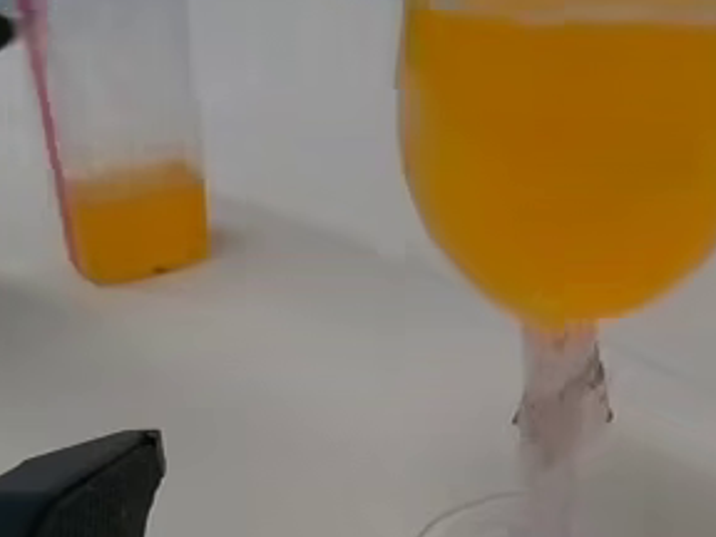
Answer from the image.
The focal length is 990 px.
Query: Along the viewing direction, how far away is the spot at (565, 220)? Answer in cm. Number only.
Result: 17
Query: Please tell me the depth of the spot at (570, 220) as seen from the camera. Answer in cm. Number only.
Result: 17
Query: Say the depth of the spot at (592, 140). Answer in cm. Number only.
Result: 16
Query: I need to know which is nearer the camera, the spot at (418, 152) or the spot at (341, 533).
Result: spot at (418, 152)
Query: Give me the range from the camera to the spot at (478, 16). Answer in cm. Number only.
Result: 16
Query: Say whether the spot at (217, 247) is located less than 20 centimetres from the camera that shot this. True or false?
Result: false
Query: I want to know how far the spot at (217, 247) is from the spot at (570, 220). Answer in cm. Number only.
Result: 28
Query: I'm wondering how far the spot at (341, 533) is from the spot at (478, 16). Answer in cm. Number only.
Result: 16
